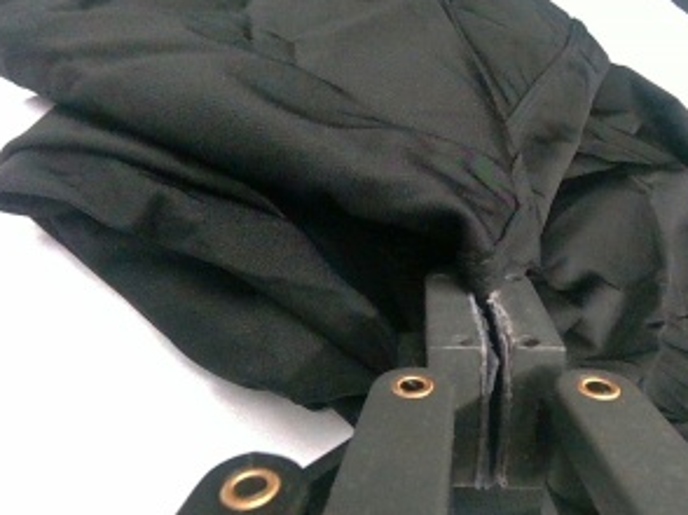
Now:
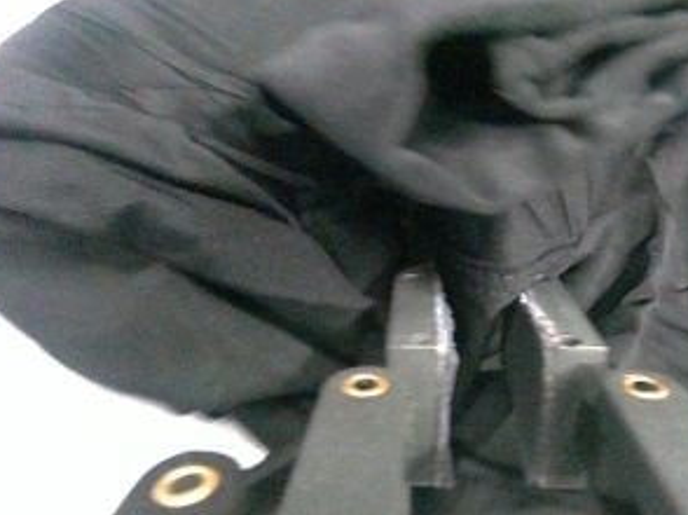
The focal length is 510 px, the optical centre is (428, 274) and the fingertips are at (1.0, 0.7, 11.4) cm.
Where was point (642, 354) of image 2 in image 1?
[655, 371]
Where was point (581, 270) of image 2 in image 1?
[596, 289]
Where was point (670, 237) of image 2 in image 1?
[671, 271]
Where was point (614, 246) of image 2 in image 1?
[630, 275]
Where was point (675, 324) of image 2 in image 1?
[677, 345]
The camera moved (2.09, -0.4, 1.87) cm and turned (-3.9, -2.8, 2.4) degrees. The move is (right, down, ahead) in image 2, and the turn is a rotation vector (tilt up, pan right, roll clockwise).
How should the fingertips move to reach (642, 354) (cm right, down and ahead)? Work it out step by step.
Same point in image 1: (655, 371)
Lens distortion: small
Corrected for the turn = (655, 371) rotated by (3.9, 2.8, -2.4) degrees = (686, 327)
Disparity in x = 686 - 642 = 44 px
Pixels from centre = 686 - 428 = 258 px
Depth = (focal length * move right - pixels from centre * move ahead) / disparity = (510 * 2.09 - 258 * 1.87) / 44 = (1065.9 - 482.46) / 44 = 583.44 / 44 = 13.3 cm
Right of the camera = (x - centre x) * depth / focal length = (642 - 428) * 13.3 / 510 = 5.6 cm
Down from the camera = (y - centre y) * depth / focal length = (354 - 274) * 13.3 / 510 = 2.1 cm
From the fingertips = (right, down, depth) - fingertips = (5.6, 2.1, 13.3) - (1.0, 0.7, 11.4) = (4.6, 1.4, 1.9) cm
Between the fingers? no
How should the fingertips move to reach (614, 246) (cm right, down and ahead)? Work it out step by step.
Same point in image 1: (630, 275)
Lens distortion: small
Corrected for the turn = (630, 275) rotated by (3.9, 2.8, -2.4) degrees = (659, 231)
Disparity in x = 659 - 614 = 45 px
Pixels from centre = 659 - 428 = 231 px
Depth = (focal length * move right - pixels from centre * move ahead) / disparity = (510 * 2.09 - 231 * 1.87) / 45 = (1065.9 - 431.97) / 45 = 633.93 / 45 = 14.1 cm
Right of the camera = (x - centre x) * depth / focal length = (614 - 428) * 14.1 / 510 = 5.1 cm
Down from the camera = (y - centre y) * depth / focal length = (246 - 274) * 14.1 / 510 = -0.8 cm
From the fingertips = (right, down, depth) - fingertips = (5.1, -0.8, 14.1) - (1.0, 0.7, 11.4) = (4.1, -1.5, 2.7) cm
Between the fingers? no
